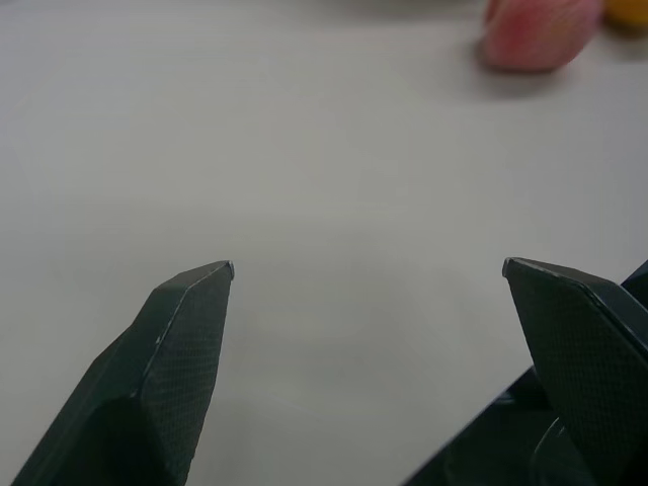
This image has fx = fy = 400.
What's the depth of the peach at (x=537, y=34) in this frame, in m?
Approx. 0.202 meters.
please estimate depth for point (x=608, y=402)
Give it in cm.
Approx. 6.4 centimeters.
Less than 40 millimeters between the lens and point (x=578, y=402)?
No.
